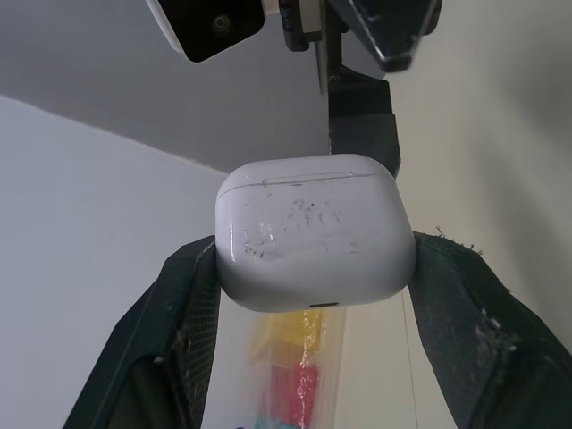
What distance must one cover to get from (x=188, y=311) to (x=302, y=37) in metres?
0.121

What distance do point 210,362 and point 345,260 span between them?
0.134ft

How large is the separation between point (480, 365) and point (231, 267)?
57 mm

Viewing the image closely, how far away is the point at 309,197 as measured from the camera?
3.66 inches

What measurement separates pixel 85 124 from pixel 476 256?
3.137 feet

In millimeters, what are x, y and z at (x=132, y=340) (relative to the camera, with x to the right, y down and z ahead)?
(-28, 22, 61)

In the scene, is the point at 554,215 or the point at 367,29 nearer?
the point at 367,29

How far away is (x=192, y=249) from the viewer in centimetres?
9.1

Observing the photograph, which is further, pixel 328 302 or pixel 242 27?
pixel 242 27

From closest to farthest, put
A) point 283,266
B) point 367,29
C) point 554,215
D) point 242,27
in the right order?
1. point 367,29
2. point 283,266
3. point 242,27
4. point 554,215

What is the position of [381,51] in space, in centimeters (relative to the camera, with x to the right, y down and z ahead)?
(1.7, -3.0, 6.2)

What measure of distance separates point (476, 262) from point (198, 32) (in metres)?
0.134

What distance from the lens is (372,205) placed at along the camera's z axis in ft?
0.302

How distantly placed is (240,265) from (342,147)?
8.1cm

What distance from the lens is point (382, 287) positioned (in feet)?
0.285

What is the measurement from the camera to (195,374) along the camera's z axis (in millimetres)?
69

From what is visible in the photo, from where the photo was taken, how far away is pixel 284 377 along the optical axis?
0.478 m

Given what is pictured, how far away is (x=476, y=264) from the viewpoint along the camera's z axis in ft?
0.242

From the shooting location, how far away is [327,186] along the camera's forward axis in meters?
0.095

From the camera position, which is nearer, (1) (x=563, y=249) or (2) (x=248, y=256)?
(2) (x=248, y=256)

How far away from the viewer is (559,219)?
0.613ft

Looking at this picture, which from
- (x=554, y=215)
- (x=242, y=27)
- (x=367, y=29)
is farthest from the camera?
(x=554, y=215)

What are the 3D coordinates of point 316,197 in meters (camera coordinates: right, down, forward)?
(0.008, -0.005, 0.093)
